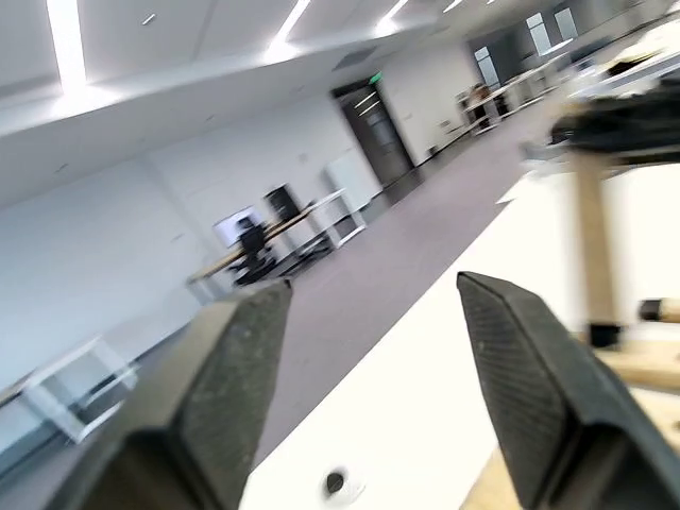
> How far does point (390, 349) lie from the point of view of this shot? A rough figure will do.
Approx. 51 centimetres
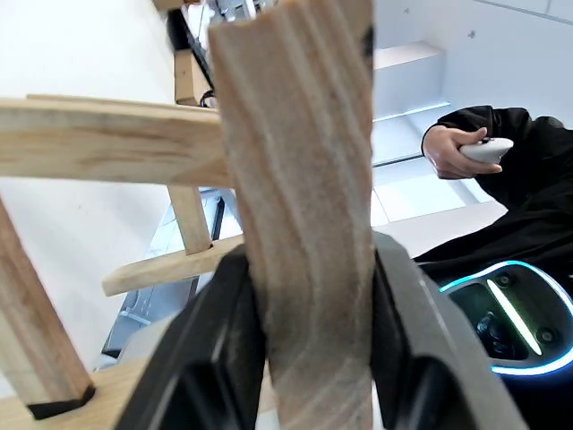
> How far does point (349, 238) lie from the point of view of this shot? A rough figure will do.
Approx. 6 centimetres
